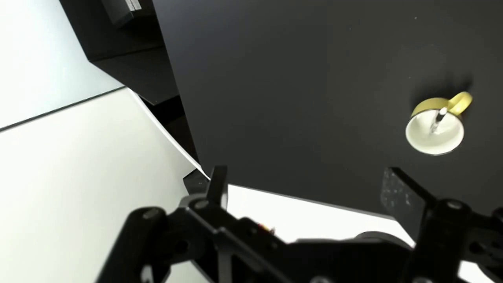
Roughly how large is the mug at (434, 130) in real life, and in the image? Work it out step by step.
Real span ≈ 11.1 cm
Edges: (429, 154), (442, 98)
Span in pixels = √((442 - 429)² + (154 - 98)²) = 57 px
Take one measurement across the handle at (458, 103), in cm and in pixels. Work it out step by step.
Real span ≈ 4.7 cm
Edges: (449, 111), (470, 94)
Span in pixels = √((470 - 449)² + (111 - 94)²) = 27 px
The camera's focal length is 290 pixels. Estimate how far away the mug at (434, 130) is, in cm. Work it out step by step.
Depth = focal length · real span / span in pixels = 290 · 11.1 / 57 = 56.5 cm
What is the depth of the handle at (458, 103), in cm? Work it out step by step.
Depth = focal length · real span / span in pixels = 290 · 4.7 / 27 = 50.5 cm
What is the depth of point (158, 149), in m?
1.711
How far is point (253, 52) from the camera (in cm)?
76.2
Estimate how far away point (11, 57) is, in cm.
121.0
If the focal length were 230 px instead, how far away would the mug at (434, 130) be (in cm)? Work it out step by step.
Depth = focal length · real span / span in pixels = 230 · 11.1 / 57 = 44.8 cm
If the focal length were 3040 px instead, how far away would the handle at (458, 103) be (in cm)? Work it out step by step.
Depth = focal length · real span / span in pixels = 3040 · 4.7 / 27 = 529.2 cm
